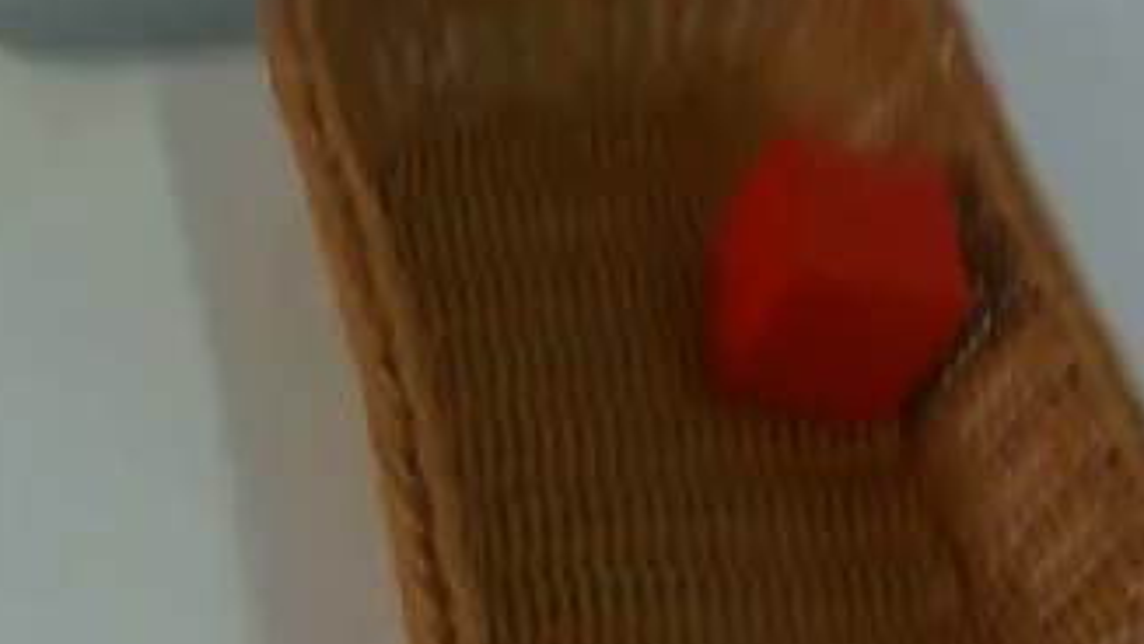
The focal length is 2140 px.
(1) Tell me the width of the red cube at (x=834, y=267) in the real world. In centimeters, please.
Solution: The physical width of the red cube at (x=834, y=267) comes out to 6.6 centimetres.
(2) distance from camera to the red cube at (x=834, y=267) in centimeters?
Solution: The red cube at (x=834, y=267) appears at a camera distance of 54.5 centimetres.
